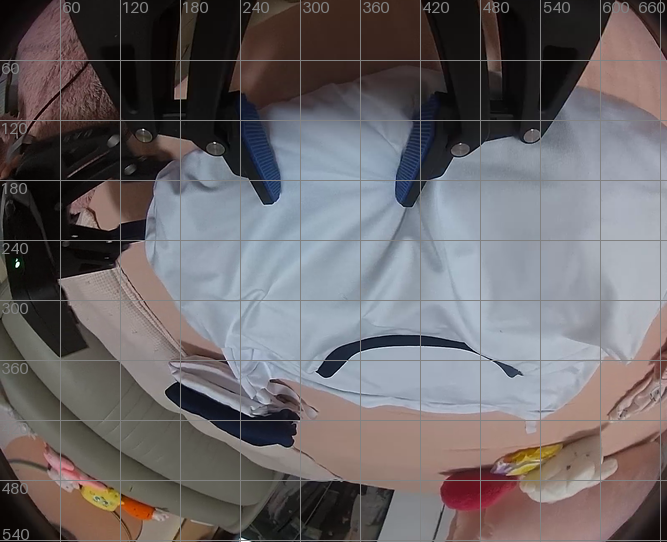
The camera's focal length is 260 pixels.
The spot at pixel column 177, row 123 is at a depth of 0.06 metres.
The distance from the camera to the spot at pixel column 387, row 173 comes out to 0.10 metres.
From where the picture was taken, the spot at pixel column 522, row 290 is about 0.11 metres away.
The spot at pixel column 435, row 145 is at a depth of 0.07 metres.
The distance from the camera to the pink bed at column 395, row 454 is 0.42 metres.
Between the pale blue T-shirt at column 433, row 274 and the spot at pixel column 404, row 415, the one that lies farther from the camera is the spot at pixel column 404, row 415.
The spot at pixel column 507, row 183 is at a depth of 0.08 metres.
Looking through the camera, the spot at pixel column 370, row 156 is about 0.10 metres away.
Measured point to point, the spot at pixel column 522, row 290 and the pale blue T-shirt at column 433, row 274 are 0.05 metres apart.
